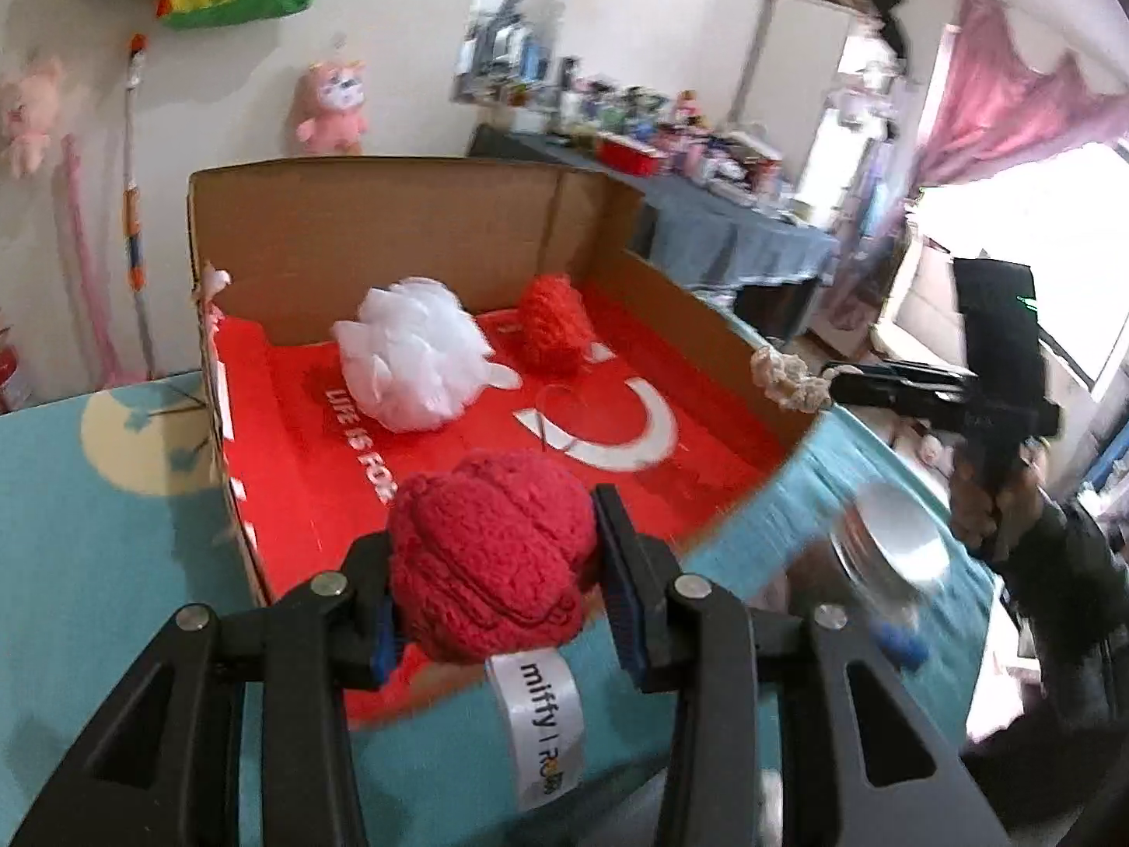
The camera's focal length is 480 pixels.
Q1. Is the arm less likely to bump nearby things while moving the red knitted plush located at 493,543 than while moving the white cotton wad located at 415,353?
A1. yes

Q2. Would an on-camera flash light the white cotton wad more strongly than the red knitted plush?
A2. no

Q3. If a gradient fades the image to black at its top edge, which of the white cotton wad or the red knitted plush would be dimmed more?
A3. the white cotton wad

Q4. If you stood in front of the camera facing into its lens, which hand would be on the side of the cardboard box located at 303,234: left or right?
A4. right

